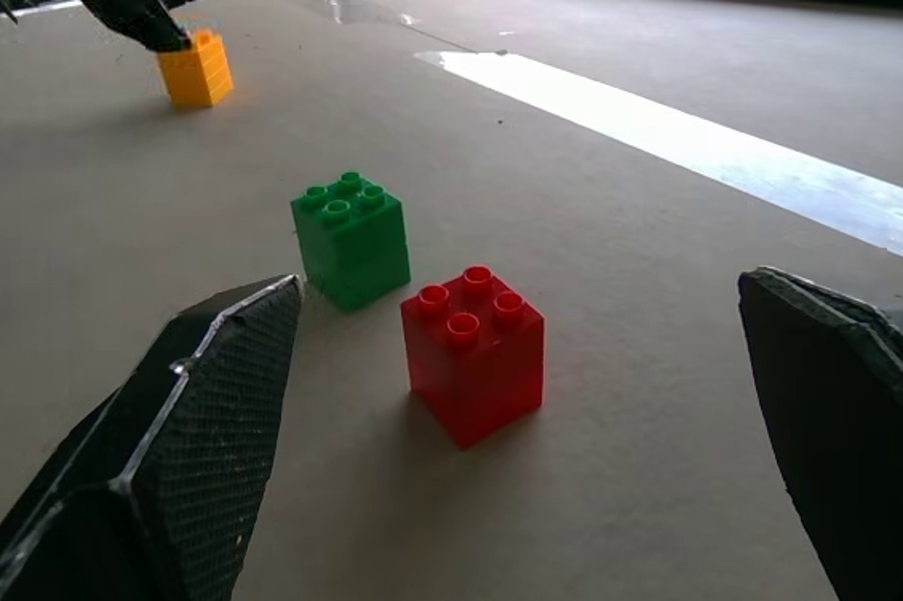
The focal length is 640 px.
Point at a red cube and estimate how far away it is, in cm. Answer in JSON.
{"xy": [472, 333], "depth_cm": 16.6}
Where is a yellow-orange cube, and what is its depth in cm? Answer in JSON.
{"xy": [195, 74], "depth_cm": 39.0}
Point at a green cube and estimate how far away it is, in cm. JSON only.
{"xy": [352, 234], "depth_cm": 22.4}
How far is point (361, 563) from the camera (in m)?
0.155
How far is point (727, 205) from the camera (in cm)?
27.8
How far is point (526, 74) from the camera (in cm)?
42.4
